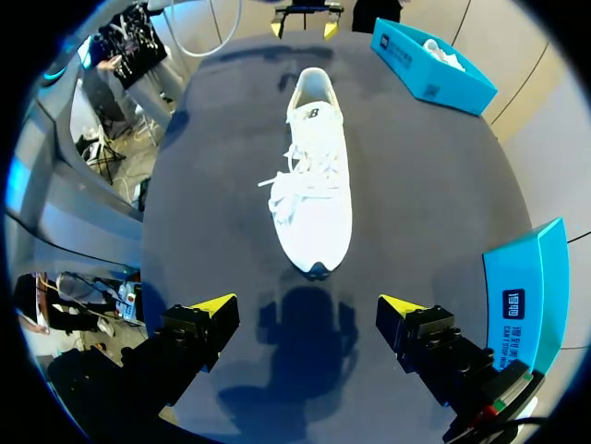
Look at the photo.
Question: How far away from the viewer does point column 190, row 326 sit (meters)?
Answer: The camera sees point column 190, row 326 at a depth of 0.062 m.

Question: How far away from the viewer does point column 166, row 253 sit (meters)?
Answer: The camera sees point column 166, row 253 at a depth of 0.263 m.

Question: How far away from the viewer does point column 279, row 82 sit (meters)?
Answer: The camera sees point column 279, row 82 at a depth of 0.376 m.

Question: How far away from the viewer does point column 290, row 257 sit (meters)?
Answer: The camera sees point column 290, row 257 at a depth of 0.217 m.

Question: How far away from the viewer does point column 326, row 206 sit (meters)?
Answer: The camera sees point column 326, row 206 at a depth of 0.208 m.

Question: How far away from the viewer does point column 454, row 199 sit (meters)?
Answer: The camera sees point column 454, row 199 at a depth of 0.293 m.

